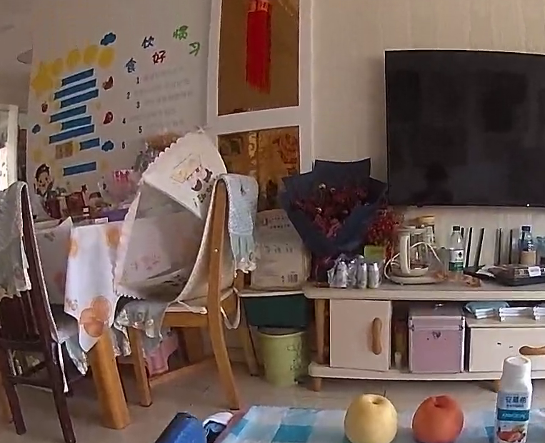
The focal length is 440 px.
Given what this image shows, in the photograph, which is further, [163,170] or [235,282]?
[235,282]

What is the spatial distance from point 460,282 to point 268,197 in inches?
37.67

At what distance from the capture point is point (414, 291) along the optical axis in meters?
1.585

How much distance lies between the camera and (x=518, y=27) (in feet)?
5.447

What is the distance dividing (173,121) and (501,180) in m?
1.639

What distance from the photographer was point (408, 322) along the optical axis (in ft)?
5.113

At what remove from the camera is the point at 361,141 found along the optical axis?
1929 mm

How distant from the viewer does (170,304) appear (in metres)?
1.660

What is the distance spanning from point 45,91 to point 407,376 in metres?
2.800

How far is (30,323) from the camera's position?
4.575 ft

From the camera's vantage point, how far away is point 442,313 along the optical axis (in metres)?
1.561

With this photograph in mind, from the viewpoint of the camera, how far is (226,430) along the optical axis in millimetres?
666

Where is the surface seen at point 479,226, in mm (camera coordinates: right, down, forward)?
(903, 3, 1776)

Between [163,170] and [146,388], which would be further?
[146,388]

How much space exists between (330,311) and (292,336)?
8.74 inches

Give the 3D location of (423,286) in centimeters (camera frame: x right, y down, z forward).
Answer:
(58.0, 24.9, 160.7)

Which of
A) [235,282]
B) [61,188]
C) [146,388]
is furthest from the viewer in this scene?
[61,188]

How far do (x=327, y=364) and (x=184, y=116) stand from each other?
56.23 inches

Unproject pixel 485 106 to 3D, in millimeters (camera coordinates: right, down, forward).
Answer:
(879, -528, 1684)

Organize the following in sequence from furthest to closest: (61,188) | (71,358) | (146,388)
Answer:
(61,188)
(146,388)
(71,358)

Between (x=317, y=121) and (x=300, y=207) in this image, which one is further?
(x=317, y=121)

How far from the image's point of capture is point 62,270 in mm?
1455

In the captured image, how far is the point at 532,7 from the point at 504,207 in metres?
1.003
